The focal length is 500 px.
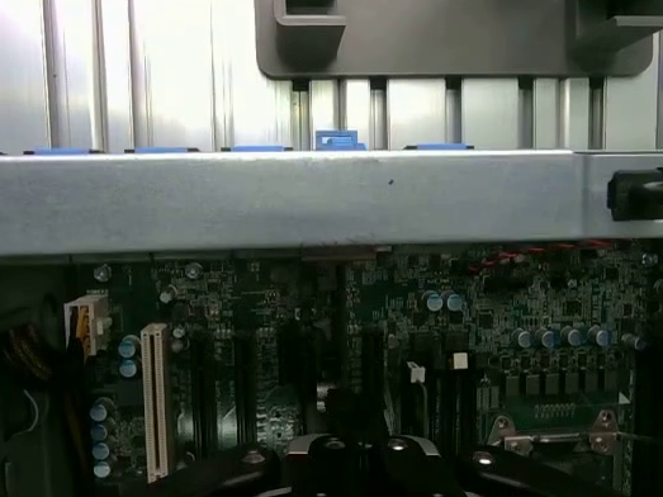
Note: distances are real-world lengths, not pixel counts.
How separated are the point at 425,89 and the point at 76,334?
7.97 inches

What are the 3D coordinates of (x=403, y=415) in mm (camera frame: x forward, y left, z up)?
(246, -36, -83)

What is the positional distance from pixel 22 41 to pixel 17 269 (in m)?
0.12

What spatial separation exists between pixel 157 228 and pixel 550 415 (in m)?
0.24

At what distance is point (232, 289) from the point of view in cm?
23.8

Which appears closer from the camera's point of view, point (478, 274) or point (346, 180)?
point (346, 180)

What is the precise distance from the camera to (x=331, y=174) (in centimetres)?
8.9

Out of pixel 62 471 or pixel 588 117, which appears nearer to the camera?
pixel 62 471

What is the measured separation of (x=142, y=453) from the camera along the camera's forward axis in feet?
0.78

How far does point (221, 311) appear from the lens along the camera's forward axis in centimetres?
23.8

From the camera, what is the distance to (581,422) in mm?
258

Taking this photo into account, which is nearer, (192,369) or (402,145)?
(192,369)

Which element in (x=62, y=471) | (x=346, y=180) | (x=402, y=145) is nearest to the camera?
(x=346, y=180)

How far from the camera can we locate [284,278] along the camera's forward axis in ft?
0.79

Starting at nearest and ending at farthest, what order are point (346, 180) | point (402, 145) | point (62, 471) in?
point (346, 180) → point (62, 471) → point (402, 145)

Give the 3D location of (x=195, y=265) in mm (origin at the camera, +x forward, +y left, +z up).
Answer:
(236, 64, -8)

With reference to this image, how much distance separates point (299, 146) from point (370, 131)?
3.8 cm

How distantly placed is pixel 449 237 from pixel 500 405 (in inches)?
7.56

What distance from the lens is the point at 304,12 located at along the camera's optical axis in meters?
0.24

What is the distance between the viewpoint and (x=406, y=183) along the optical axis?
3.56 inches

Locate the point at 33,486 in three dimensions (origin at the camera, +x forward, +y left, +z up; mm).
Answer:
(196, 120, -96)

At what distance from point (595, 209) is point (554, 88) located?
0.667 feet

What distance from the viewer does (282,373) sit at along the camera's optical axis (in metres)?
0.24
